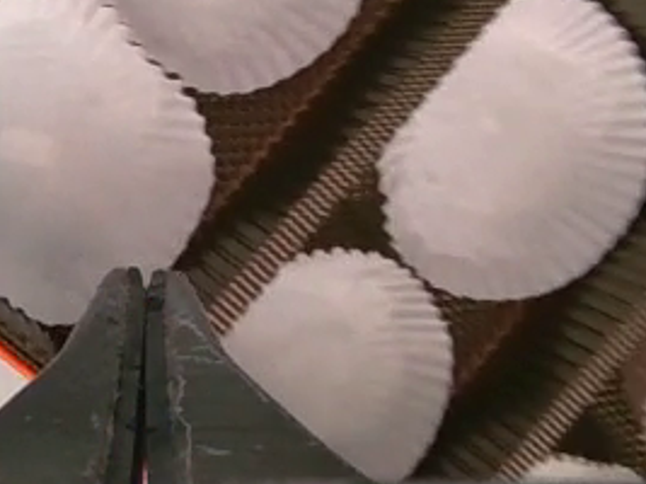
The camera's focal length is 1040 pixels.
For this photo, is pixel 206,93 or pixel 584,281 closer to the camera?
pixel 206,93
checking depth order, pixel 76,456 or pixel 639,6 nearer the camera?
pixel 76,456
i need the depth for pixel 482,37
(Unit: centimeters) Digits only.
33.0
Estimate depth: pixel 260,44. (Unit: centimeters) Digits only.
30.3
How far from the camera would you say pixel 235,310 is? (Unit: centimeters) Digits only.
29.8
How far is pixel 76,456 away from pixel 260,44? (Unit: centimeters) Digits only.
23.5
Judging from the image, how far is pixel 584,281 from pixel 482,37? (Unit: centimeters) Digits only.
8.5
